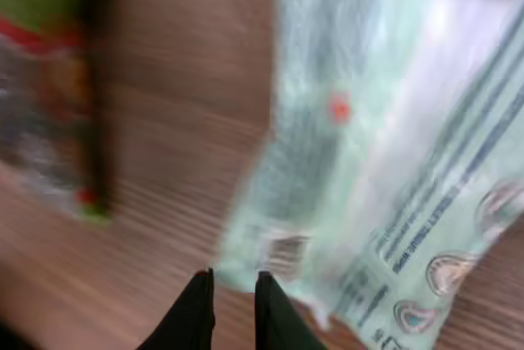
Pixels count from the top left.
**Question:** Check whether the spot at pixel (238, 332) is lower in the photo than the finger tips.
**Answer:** yes

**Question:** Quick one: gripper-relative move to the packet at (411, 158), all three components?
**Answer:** right by 53 millimeters / up by 32 millimeters / forward by 19 millimeters

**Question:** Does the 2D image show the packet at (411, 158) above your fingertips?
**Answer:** yes

